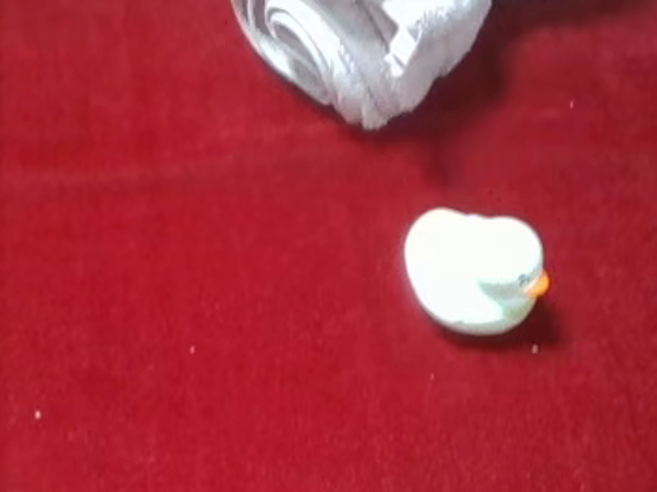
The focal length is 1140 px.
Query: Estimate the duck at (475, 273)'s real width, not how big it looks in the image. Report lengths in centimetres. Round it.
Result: 5 cm.
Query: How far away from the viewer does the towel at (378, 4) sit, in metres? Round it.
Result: 0.41 m.
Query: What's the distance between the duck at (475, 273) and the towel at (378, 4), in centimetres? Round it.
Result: 10 cm.
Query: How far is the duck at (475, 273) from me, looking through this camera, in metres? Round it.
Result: 0.40 m.
